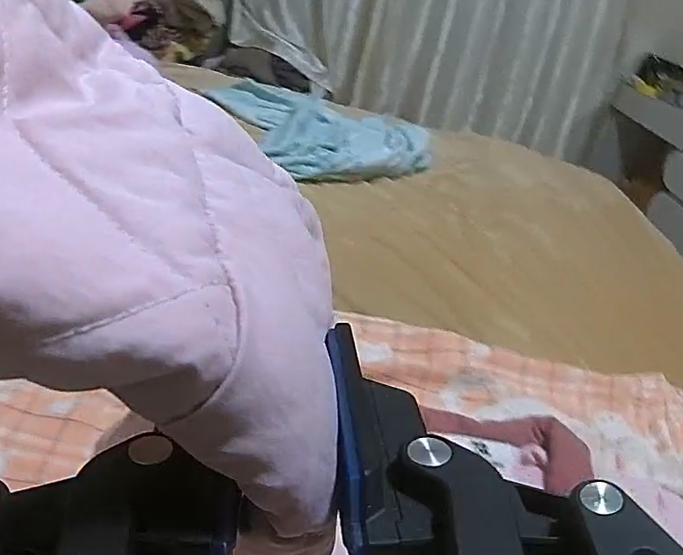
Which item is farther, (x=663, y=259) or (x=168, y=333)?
(x=663, y=259)

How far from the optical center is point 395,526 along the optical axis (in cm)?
7.6

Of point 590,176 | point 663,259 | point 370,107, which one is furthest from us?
point 370,107

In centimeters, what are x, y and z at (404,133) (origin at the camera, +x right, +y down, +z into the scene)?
(15.2, -33.7, 130.0)

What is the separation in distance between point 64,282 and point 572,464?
540 mm

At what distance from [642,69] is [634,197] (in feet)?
2.307

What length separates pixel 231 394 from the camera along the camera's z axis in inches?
2.74

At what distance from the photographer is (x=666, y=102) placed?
7.263ft

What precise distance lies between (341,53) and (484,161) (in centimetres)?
135.4

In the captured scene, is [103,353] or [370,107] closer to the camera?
[103,353]

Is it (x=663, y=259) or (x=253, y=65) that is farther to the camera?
(x=253, y=65)

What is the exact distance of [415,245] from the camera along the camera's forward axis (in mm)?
916

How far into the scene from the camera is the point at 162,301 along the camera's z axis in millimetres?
63

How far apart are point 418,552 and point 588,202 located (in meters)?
1.454

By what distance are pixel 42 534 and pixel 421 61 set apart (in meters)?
2.733

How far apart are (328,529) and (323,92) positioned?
7.823 feet

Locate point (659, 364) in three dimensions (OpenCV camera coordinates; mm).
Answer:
(481, 143, 748)

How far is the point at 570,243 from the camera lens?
1.080 meters

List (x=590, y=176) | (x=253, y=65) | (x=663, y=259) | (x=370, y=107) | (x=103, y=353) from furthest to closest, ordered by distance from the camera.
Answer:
(x=370, y=107) > (x=253, y=65) > (x=590, y=176) > (x=663, y=259) > (x=103, y=353)

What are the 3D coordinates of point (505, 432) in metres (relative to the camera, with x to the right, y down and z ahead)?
(0.167, 0.158, 0.540)

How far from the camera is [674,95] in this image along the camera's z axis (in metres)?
2.411

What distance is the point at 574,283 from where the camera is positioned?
93.1cm

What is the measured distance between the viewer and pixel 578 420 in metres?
0.601
